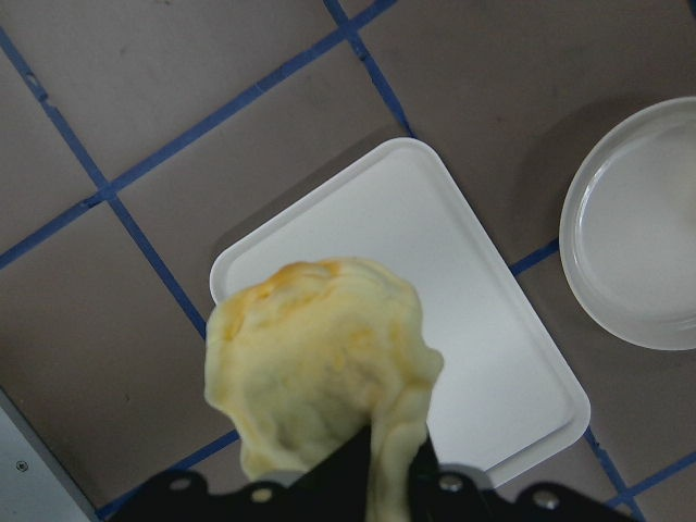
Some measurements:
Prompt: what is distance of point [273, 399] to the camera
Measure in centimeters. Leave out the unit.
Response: 15.5

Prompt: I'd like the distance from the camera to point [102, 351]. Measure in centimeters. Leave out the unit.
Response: 44.4

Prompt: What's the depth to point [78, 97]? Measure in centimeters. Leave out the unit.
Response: 40.9

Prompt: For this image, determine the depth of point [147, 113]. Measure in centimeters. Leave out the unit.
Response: 41.0

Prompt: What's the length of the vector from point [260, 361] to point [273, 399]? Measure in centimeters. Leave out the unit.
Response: 1.2

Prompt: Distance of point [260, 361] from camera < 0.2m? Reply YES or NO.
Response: YES

